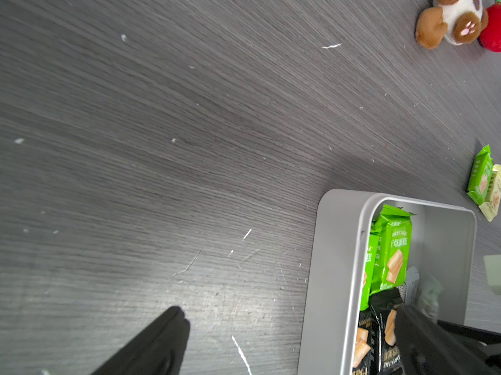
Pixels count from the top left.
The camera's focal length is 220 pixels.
1. Gripper-to-storage box at (x=324, y=351) alignment offset, please.
a) right: 3.3 cm, up: 10.1 cm
b) left: 3.3 cm, down: 10.1 cm
c) right: 3.3 cm, down: 10.1 cm
d) left: 3.3 cm, up: 10.1 cm
c) right: 3.3 cm, down: 10.1 cm
2. Gripper-to-brown-and-white plush toy at (x=460, y=14) alignment offset, please.
a) left: 20.5 cm, up: 14.6 cm
b) left: 20.5 cm, down: 14.6 cm
c) right: 20.5 cm, up: 14.6 cm
d) right: 20.5 cm, down: 14.6 cm
c) right: 20.5 cm, up: 14.6 cm
3. How far does the hand have to reach forward to get level with the storage box at (x=324, y=351)?
a) 9.8 cm
b) 6.7 cm
c) 4.6 cm
d) 3.2 cm
c) 4.6 cm
4. how much further forward from the gripper tips to the brown-and-white plush toy at (x=460, y=14)
a) 46.4 cm
b) 83.6 cm
c) 25.8 cm
c) 25.8 cm
